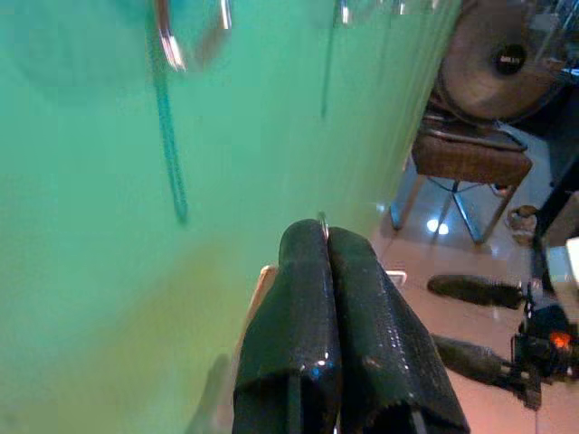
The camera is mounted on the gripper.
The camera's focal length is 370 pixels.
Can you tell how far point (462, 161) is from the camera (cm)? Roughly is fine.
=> The depth is 125 centimeters.
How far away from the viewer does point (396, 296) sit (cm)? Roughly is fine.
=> The camera is 7 centimeters from point (396, 296).
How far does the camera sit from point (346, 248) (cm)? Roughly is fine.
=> Roughly 8 centimeters.
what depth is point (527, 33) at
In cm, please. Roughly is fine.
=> 107 centimeters.
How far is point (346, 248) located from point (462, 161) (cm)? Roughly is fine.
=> My estimate is 131 centimeters.
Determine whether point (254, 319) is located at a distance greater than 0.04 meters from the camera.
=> yes
